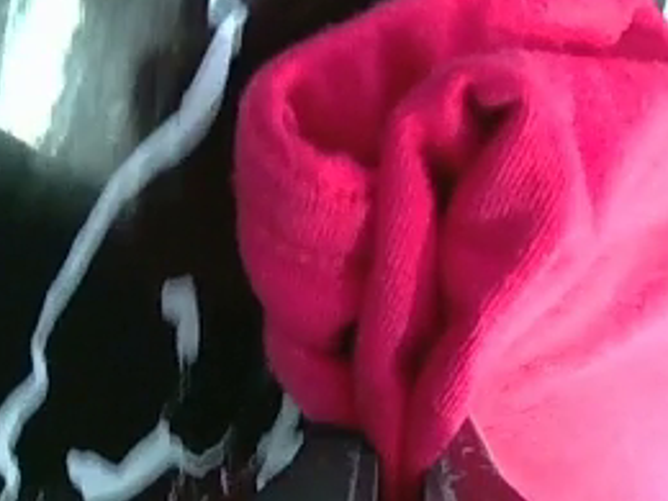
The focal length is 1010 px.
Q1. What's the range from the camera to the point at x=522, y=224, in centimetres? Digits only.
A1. 11.2

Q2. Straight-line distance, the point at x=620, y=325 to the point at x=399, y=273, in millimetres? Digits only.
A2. 69

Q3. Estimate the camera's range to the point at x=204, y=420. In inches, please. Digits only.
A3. 5.2

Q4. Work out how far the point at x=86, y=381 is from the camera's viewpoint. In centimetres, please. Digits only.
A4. 11.6

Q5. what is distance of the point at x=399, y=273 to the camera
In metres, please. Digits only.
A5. 0.111

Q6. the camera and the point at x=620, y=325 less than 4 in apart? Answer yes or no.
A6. no

